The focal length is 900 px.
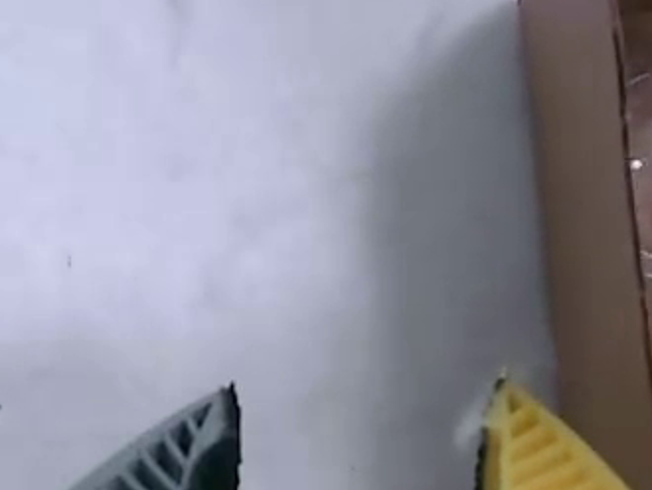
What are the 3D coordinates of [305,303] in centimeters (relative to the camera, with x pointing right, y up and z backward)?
(-0.4, -1.1, -16.9)

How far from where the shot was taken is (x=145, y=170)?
0.17 metres

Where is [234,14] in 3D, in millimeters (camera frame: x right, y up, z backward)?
(-18, 44, -173)

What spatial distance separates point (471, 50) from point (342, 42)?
2.5 cm

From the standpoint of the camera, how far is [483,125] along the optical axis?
0.17 m

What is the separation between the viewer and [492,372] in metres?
0.17

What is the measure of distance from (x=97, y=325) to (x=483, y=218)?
7.5 centimetres

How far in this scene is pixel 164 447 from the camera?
11.8cm

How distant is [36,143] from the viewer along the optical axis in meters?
0.17

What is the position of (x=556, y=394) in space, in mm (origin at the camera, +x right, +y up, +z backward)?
(43, -28, -169)

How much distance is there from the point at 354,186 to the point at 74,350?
2.40 inches

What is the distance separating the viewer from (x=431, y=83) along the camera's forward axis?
17.4 cm

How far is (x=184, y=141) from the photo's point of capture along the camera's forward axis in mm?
170

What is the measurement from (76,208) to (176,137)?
0.076 feet

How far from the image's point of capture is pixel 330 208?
0.559ft

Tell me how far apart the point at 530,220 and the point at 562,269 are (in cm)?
1.7

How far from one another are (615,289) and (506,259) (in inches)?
1.72

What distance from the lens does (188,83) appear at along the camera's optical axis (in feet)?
0.56
